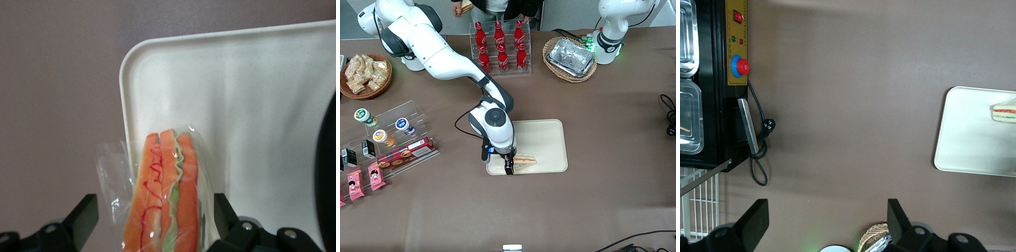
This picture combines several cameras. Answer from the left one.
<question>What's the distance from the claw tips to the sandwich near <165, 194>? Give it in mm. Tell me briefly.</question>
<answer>The distance from the fingertips to the sandwich near <165, 194> is 20 millimetres.</answer>
